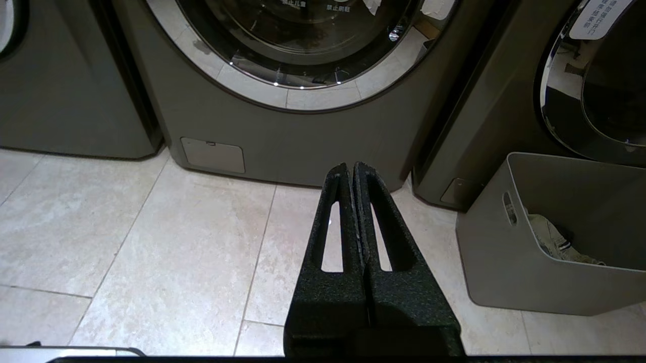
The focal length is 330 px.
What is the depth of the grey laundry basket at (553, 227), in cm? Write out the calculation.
Actual size: about 37.4 cm
Opposite edges: (546, 311), (560, 156)
Size in pixels = sqrt((560 - 546)^2 + (311 - 156)^2) = 156 px
Distance from the camera = focal length * actual size / size in pixels = 330 * 37.4 / 156 = 79.1 cm
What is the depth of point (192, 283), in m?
0.790
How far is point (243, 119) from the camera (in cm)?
79.6
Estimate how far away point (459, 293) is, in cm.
84.2
